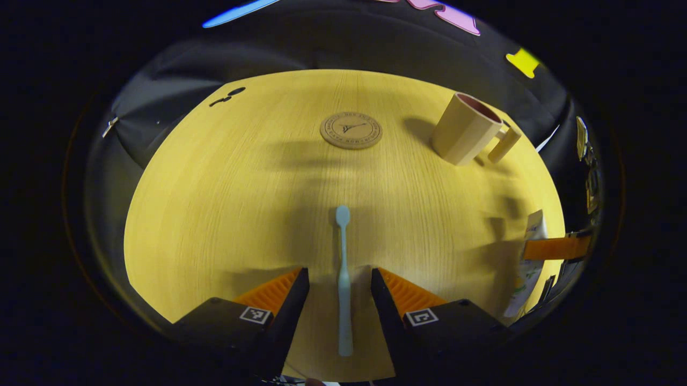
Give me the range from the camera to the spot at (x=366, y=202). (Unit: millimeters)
178mm
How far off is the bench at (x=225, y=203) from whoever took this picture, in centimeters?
16.9cm
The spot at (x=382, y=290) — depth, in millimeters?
101mm
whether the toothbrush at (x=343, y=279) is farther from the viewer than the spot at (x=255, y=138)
No
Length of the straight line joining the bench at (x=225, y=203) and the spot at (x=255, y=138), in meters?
0.121m
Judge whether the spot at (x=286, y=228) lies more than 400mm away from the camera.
No
